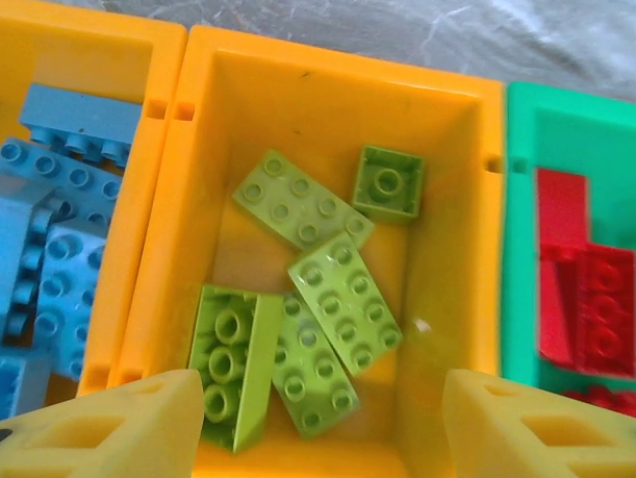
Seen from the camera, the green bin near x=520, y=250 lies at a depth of 6 in.
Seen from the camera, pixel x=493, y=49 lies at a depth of 10 in.
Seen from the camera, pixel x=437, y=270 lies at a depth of 7 in.
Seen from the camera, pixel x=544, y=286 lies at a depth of 7 in.
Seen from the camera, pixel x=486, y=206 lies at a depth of 6 in.
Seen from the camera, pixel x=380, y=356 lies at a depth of 8 in.
